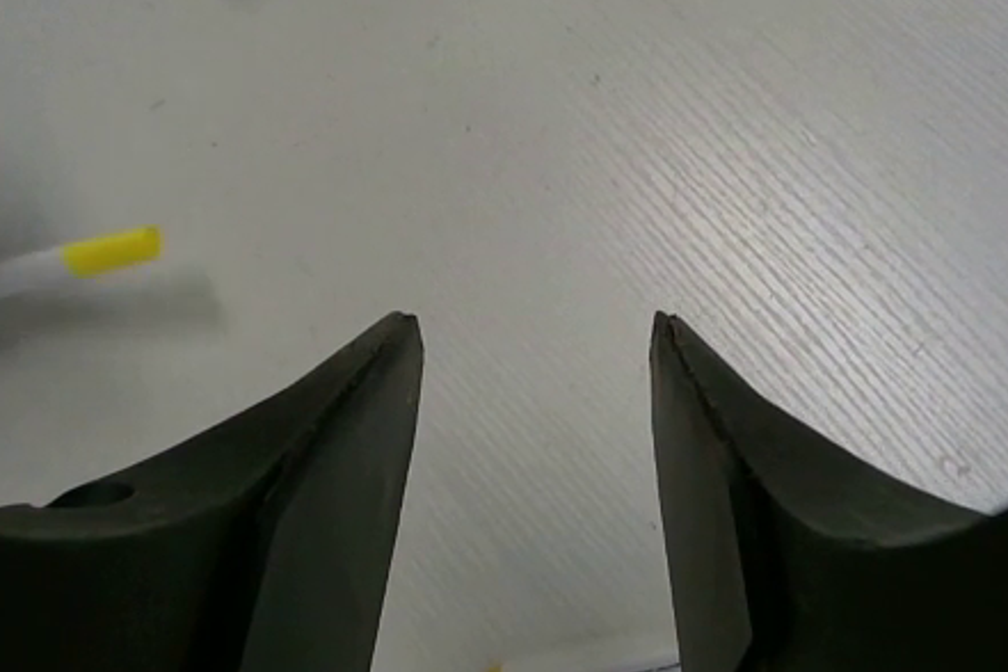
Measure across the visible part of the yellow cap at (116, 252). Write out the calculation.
Real size ≈ 3.1 cm
Edge pixels: (67, 262), (161, 243)
Apparent size = √((161 − 67)² + (262 − 243)²) = 96 px
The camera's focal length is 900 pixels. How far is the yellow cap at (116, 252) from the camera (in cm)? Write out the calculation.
Distance = focal length × real size ÷ apparent size = 900 × 3.1 ÷ 96 = 29.1 cm
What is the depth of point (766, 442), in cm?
9.3
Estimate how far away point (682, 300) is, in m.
0.317
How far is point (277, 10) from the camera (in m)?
0.379
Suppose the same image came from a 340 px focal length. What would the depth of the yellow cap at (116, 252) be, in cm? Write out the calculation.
Distance = focal length × real size ÷ apparent size = 340 × 3.1 ÷ 96 = 11.0 cm
